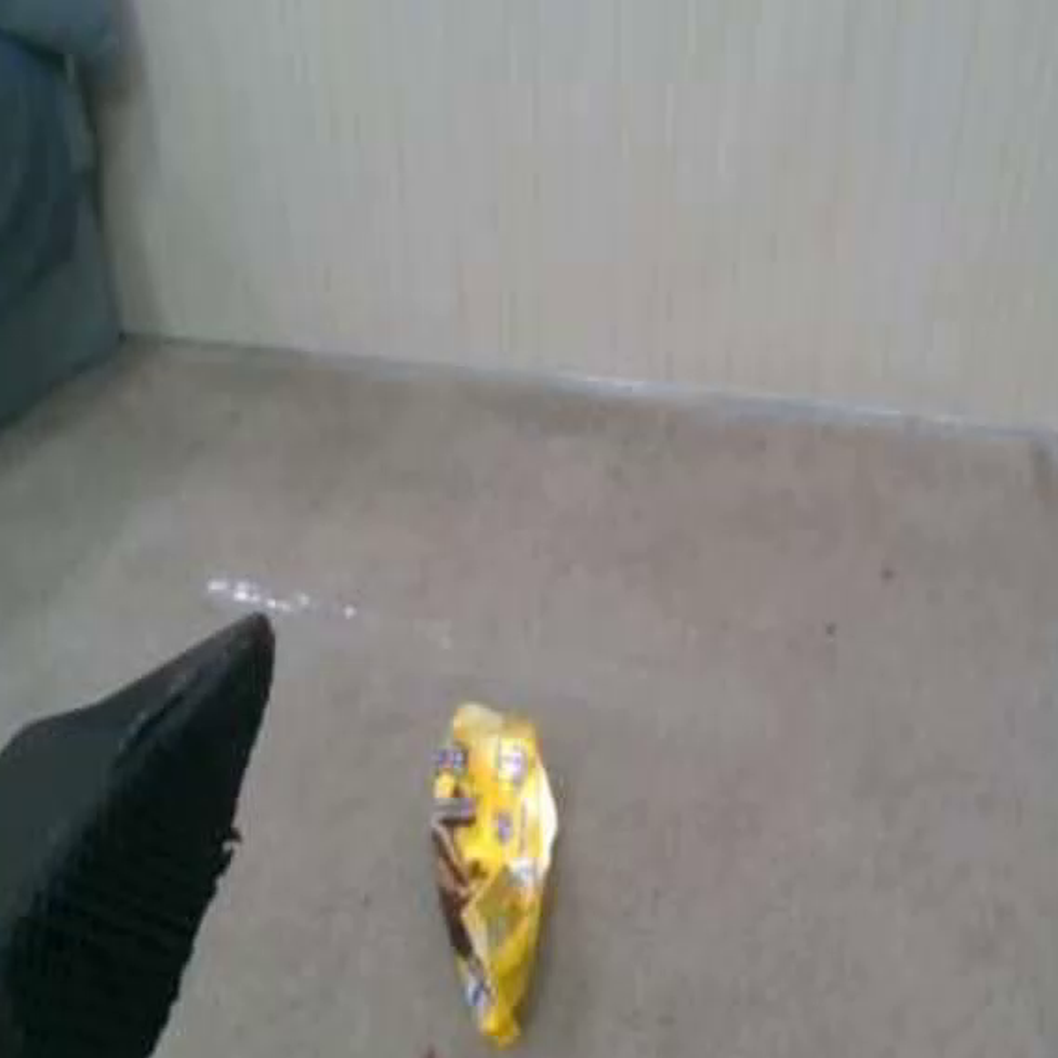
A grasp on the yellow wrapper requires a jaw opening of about 0.068m.
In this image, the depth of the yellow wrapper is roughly 0.588m.
